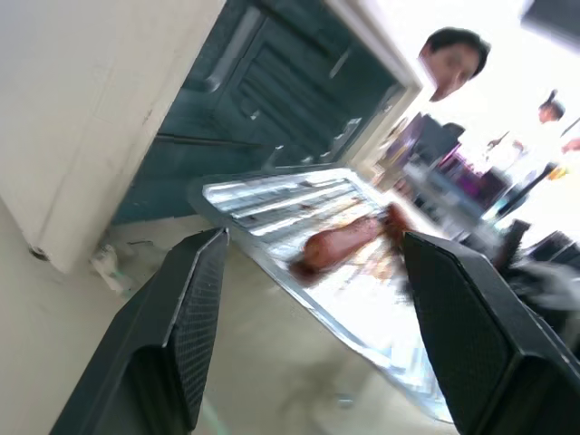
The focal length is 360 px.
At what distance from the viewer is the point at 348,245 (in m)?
0.203

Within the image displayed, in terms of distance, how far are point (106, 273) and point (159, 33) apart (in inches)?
4.88

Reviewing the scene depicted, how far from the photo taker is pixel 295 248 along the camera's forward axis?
0.188m

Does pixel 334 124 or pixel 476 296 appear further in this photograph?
pixel 334 124

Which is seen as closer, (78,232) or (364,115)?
(78,232)

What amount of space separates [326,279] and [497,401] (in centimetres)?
11.7

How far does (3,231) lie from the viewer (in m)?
0.175

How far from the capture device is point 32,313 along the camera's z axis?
0.158 meters

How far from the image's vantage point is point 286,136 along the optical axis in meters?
0.409

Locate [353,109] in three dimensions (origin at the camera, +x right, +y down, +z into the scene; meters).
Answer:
(0.072, -0.123, 0.401)

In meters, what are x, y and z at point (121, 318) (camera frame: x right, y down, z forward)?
(-0.031, 0.018, 0.065)

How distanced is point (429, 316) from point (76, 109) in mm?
162

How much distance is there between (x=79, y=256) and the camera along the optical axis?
7.04 inches

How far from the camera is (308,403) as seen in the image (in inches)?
8.32

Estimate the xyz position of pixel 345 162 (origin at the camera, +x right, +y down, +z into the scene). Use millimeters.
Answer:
(66, -67, 425)

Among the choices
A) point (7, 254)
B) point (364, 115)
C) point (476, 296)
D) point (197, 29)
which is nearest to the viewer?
point (476, 296)

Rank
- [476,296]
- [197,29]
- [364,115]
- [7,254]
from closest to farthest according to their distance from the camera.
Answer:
[476,296] → [197,29] → [7,254] → [364,115]

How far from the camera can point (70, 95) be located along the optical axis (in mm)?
156

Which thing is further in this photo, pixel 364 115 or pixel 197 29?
pixel 364 115

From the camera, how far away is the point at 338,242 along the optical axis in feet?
0.628

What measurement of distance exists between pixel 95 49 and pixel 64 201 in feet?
0.241

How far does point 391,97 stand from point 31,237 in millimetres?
354
